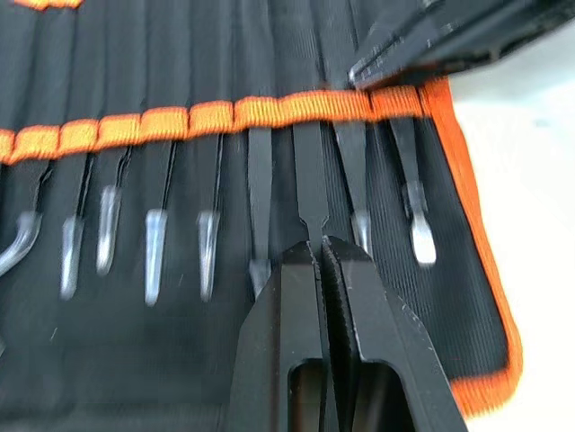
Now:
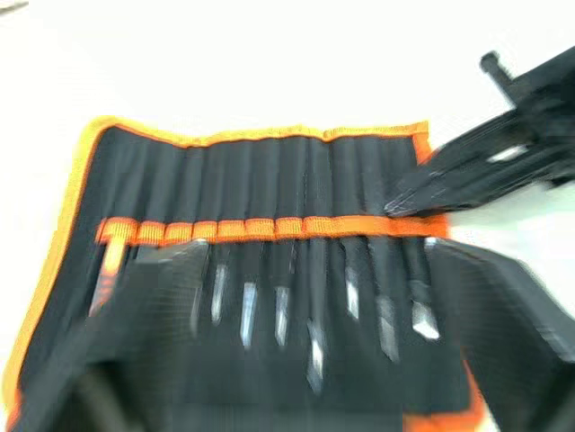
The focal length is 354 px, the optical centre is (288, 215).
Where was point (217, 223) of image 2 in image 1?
[98, 122]
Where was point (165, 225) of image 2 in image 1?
[15, 132]
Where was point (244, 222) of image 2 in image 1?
[141, 117]
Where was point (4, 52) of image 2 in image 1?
out of view
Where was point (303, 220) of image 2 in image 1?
[234, 104]
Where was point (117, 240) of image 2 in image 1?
out of view
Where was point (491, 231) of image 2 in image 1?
[513, 105]
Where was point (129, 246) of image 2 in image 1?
out of view
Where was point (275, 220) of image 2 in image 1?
[189, 109]
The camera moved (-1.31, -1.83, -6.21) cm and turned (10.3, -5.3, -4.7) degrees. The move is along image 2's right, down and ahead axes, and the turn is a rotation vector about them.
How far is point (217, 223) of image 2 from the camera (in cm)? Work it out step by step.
Same point in image 1: (98, 122)
Lens distortion: small
Without the rotation = (98, 122) rotated by (-10.3, 5.3, 4.7) degrees = (149, 177)
Parallax in x = 149 - 217 = -68 px
Pixels from centre = 149 - 288 = -139 px
Depth = (focal length · move right - pixels from centre · move ahead) / parallax = (354 · (-1.31) - (-139) · (-6.21)) / (-68) = (-463.74 - 863.19) / (-68) = -1326.93 / (-68) = 19.5 cm
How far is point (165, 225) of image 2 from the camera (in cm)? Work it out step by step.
Same point in image 1: (15, 132)
Lens distortion: small
Without the rotation = (15, 132) rotated by (-10.3, 5.3, 4.7) degrees = (75, 181)
Parallax in x = 75 - 165 = -90 px
Pixels from centre = 75 - 288 = -213 px
Depth = (focal length · move right - pixels from centre · move ahead) / parallax = (354 · (-1.31) - (-213) · (-6.21)) / (-90) = (-463.74 - 1322.73) / (-90) = -1786.47 / (-90) = 19.8 cm
